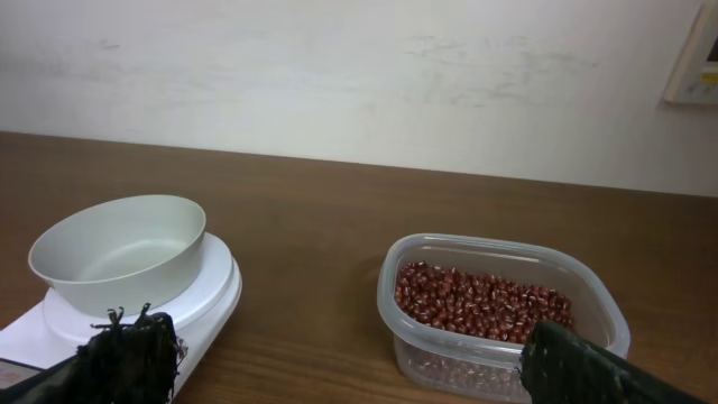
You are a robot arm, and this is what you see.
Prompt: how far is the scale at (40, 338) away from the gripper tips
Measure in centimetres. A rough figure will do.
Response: ~30 centimetres

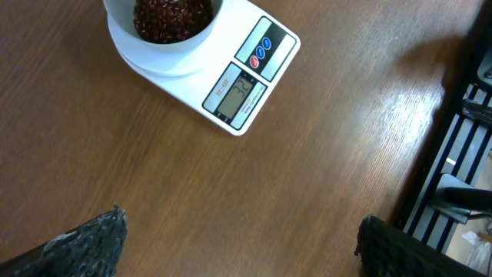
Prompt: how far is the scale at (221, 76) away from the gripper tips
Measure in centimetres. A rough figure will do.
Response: ~24 centimetres

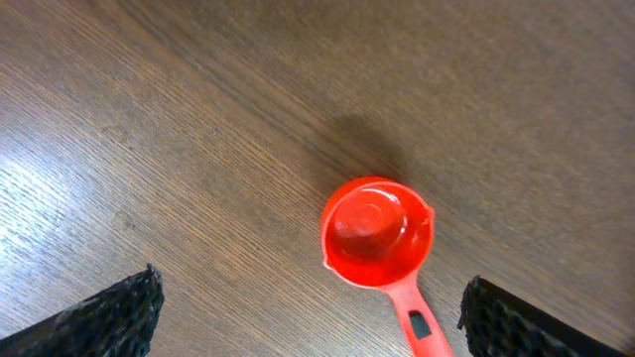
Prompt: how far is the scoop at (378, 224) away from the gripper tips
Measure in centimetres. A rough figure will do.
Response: ~10 centimetres

